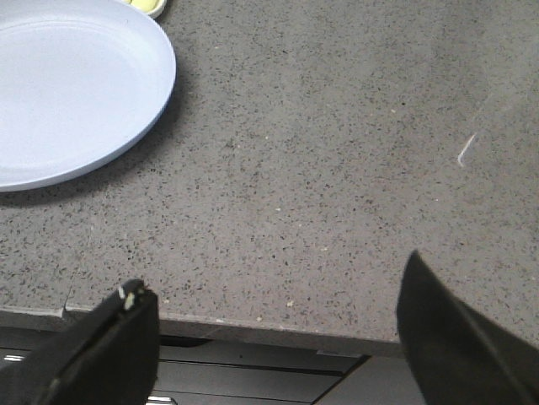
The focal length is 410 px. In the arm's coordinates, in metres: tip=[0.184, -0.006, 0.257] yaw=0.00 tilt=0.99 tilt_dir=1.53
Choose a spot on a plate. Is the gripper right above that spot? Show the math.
Plate: at (88, 65)
Going straight down, the gripper lands at: (262, 403)
Gap right in the image ≈ -0.159 m
Gap up in the image ≈ 0.275 m
Image right, in the arm's axes = (cos(yaw), sin(yaw)) = (cos(0.00), sin(0.00)) = (1.000, 0.000)
Image up, in the arm's axes = (-sin(yaw), cos(yaw)) = (0.000, 1.000)
Move = gap right × image right + gap up × image up = -0.159 × (1.000, 0.000) + 0.275 × (0.000, 1.000) = (-0.159, 0.275) m
Target = tip + move = (0.184, -0.006) + (-0.159, 0.275) = (0.025, 0.269) m
Length of the move = √((-0.159)² + 0.275²) = 0.318 m
Lined up (within 0.02 m)? 0.318 ≥ 0.02, so no
